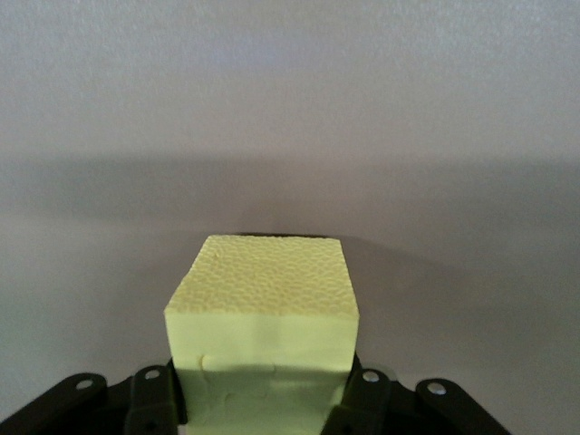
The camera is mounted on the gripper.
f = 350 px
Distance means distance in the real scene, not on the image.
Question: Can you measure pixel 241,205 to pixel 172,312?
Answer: 0.071 m

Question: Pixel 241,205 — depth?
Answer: 0.166 m

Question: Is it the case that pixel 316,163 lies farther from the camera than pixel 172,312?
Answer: Yes

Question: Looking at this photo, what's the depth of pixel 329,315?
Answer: 0.106 m

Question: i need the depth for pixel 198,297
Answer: 0.112 m

